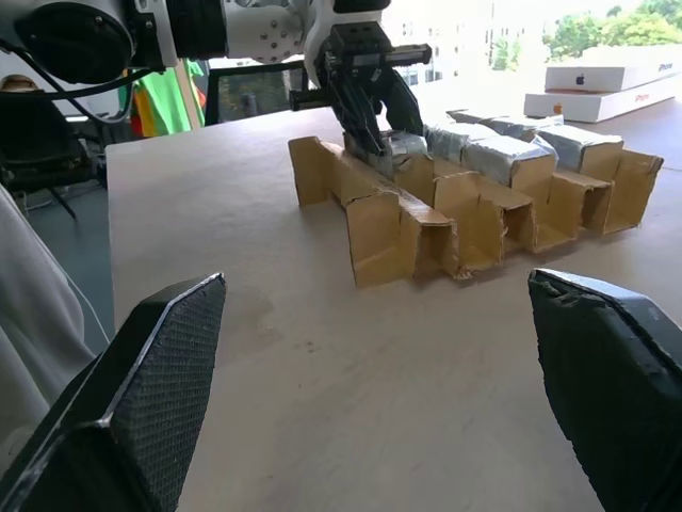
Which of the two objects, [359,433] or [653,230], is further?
[653,230]

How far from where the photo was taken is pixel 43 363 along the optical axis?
82.0cm

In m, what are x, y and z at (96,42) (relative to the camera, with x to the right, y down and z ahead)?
(-0.159, -0.142, 0.279)

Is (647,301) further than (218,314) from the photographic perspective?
No

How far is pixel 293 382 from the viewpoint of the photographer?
0.534 feet

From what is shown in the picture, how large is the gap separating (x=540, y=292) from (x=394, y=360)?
0.084m

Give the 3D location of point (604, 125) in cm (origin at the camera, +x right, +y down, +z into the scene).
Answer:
(28.2, -13.6, 43.7)

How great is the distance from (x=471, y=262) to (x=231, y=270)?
0.444 ft

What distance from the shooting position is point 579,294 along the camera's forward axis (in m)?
0.079

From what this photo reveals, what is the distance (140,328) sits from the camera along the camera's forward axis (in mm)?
69

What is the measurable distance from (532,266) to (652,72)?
414 mm

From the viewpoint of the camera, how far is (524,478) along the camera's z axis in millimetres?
115

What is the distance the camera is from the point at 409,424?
13.9 centimetres

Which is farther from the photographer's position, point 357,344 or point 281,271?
point 281,271

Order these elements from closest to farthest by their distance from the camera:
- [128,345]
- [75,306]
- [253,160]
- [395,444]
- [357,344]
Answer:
1. [128,345]
2. [395,444]
3. [357,344]
4. [253,160]
5. [75,306]

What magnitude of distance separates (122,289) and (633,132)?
18.23 inches

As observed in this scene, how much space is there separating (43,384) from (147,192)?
620 mm

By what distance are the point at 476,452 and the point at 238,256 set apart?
0.603ft

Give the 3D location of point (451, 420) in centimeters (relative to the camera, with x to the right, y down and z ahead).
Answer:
(3.8, 5.4, 13.8)

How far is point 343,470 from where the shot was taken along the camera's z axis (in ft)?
0.416

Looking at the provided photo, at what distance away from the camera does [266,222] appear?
30.9cm

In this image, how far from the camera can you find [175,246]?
29.1 cm

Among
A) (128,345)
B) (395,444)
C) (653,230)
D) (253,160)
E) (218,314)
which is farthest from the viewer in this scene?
(253,160)
